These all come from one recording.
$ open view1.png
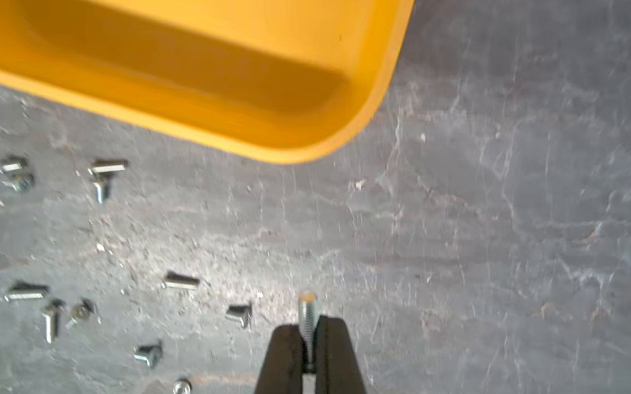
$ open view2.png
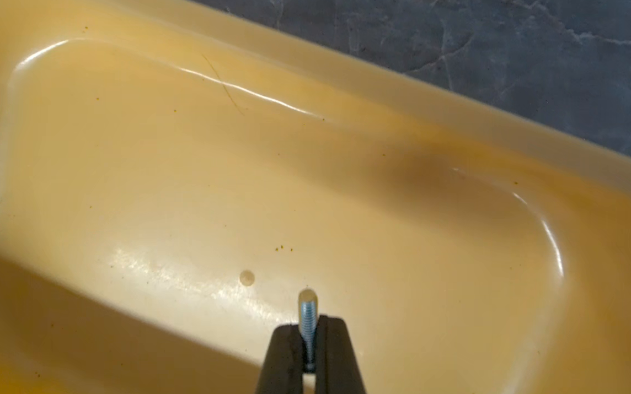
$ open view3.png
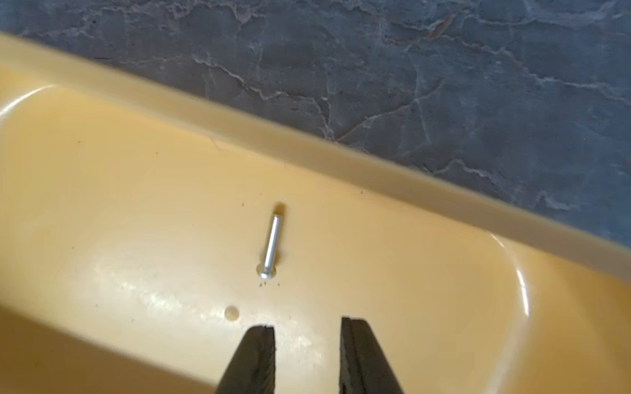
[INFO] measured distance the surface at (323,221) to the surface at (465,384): 3.4 inches.
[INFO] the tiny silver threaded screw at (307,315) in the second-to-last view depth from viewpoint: 3.8 inches.
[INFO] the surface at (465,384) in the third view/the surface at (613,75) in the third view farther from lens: The surface at (465,384) in the third view.
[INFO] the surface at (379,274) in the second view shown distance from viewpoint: 5.7 inches.
